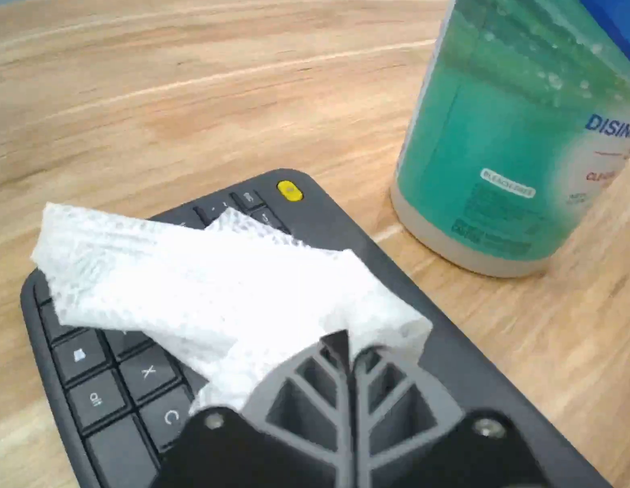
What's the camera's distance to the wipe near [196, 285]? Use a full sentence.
From where the picture was taken, the wipe near [196, 285] is about 0.138m away.
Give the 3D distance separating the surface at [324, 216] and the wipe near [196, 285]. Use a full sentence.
A string stretched from the surface at [324, 216] to the wipe near [196, 285] would measure 0.071m.
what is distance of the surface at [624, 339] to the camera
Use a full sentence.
The scene depth at the surface at [624, 339] is 0.181m.
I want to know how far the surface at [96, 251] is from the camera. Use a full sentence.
The surface at [96, 251] appears at a camera distance of 0.137m.
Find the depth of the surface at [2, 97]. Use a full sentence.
From the look of it, the surface at [2, 97] is 0.255m from the camera.
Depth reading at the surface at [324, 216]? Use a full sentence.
Measured from the camera, the surface at [324, 216] is 0.185m away.
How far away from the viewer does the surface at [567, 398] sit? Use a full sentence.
The surface at [567, 398] is at a depth of 0.156m.
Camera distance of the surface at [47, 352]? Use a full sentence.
Looking through the camera, the surface at [47, 352] is about 0.131m away.
